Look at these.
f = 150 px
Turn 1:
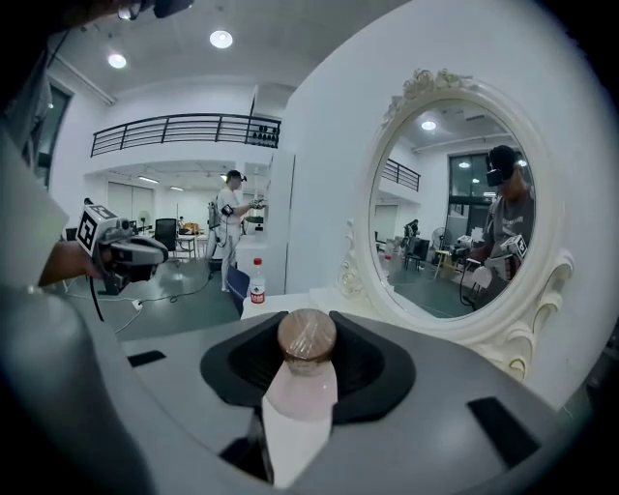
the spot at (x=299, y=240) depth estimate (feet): 5
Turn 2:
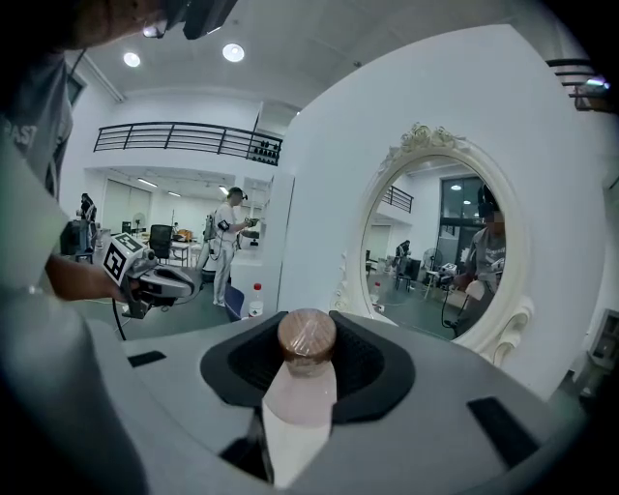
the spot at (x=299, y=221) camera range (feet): 5
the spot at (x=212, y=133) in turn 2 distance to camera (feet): 10
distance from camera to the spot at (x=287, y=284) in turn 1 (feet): 6
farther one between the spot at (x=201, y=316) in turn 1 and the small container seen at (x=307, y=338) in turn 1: spot at (x=201, y=316) in turn 1
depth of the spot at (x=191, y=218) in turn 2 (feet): 14
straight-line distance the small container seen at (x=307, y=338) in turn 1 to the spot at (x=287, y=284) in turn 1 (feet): 6
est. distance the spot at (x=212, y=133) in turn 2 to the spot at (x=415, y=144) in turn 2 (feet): 17
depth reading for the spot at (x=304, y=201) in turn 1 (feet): 4
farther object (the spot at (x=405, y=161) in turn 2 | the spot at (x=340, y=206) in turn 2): spot at (x=340, y=206) in turn 2
